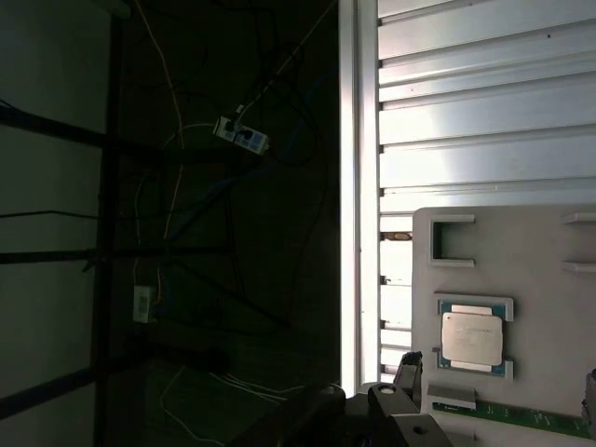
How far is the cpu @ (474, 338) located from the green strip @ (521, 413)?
5.8 cm

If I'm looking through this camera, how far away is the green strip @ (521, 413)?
25.8 cm

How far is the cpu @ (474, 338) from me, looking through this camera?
27.6 cm

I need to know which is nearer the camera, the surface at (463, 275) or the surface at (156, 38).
The surface at (463, 275)

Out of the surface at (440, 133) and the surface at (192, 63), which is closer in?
The surface at (440, 133)

